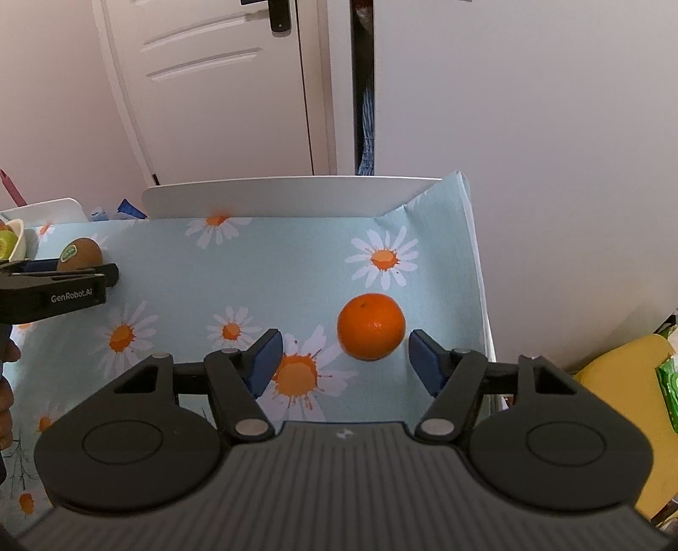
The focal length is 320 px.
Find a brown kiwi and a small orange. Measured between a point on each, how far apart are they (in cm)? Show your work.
Brown kiwi: at (81, 253), depth ≈ 19.7 cm
Small orange: at (370, 324), depth ≈ 15.6 cm
Difference across the image ≈ 23.5 cm
Depth difference = 19.7 − 15.6 = 4.1 cm
Distance = √(difference across the image² + depth difference²) = √(23.5² + 4.1²) = 23.9 cm
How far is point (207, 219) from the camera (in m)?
0.26
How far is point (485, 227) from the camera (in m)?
0.34
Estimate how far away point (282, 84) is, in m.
0.95
